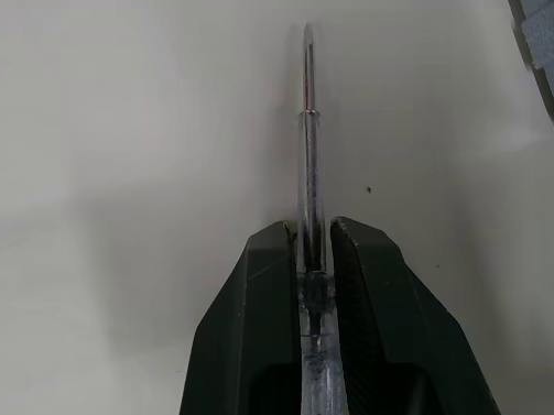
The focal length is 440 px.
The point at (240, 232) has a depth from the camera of 105 mm.
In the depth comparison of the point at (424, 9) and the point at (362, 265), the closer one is the point at (362, 265).
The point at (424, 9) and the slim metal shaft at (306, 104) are 43 mm apart.
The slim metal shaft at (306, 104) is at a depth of 109 mm.
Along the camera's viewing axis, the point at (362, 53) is 112 mm out.
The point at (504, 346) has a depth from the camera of 115 mm.
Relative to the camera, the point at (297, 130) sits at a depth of 108 mm.
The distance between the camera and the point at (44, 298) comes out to 99 mm.
